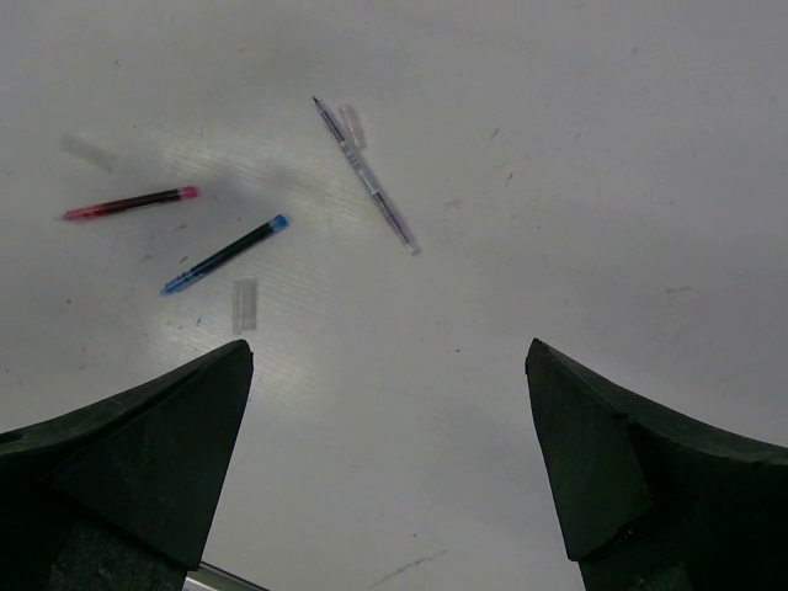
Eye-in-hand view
how far do the fingers have to go forward to get to the blue pen at (277, 224)
A. 20 cm B. 44 cm
A
From the fingertips, how far forward (along the gripper axis) is the red pen at (181, 193)?
A. 80 cm B. 151 cm C. 43 cm D. 23 cm
D
How far to the left or right of where the gripper is pointing is the blue pen at (277, 224)?
A. right by 10 cm B. left by 10 cm
B
Should the TCP slide left or right to align with the red pen at (181, 193)?
A. left B. right
A
